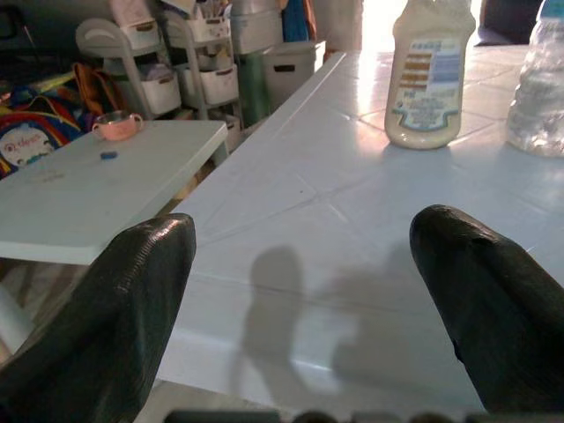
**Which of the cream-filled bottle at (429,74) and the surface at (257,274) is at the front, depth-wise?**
The surface at (257,274)

